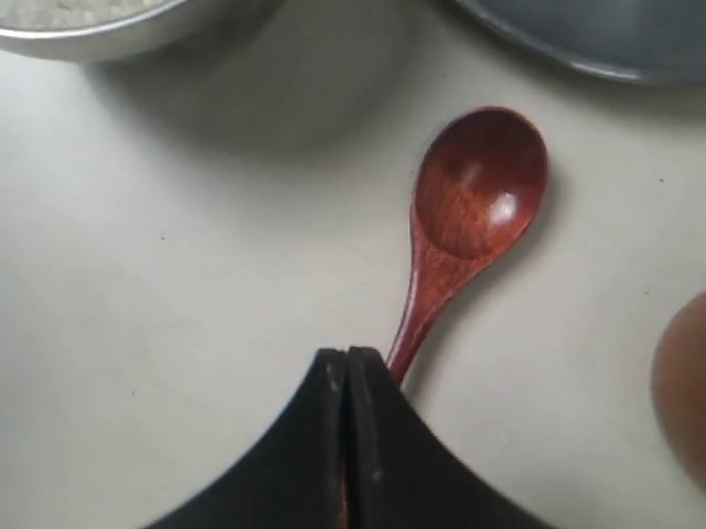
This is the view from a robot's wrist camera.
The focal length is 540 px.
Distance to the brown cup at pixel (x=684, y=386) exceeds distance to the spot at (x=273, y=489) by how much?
Close to 7.6 centimeters.
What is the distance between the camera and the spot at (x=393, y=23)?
The spot at (x=393, y=23) sits about 19.5 centimeters away.
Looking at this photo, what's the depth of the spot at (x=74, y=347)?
19.2 centimeters.
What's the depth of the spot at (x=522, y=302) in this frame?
The spot at (x=522, y=302) sits about 18.2 centimeters away.
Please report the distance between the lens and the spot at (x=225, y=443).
The camera is 18.5 centimeters from the spot at (x=225, y=443).
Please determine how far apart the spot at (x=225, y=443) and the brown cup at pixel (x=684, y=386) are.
My estimate is 13.9 centimeters.
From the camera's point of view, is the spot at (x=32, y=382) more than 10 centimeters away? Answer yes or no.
Yes
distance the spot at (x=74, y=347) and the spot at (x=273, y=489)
Estimated: 15.4 centimeters.
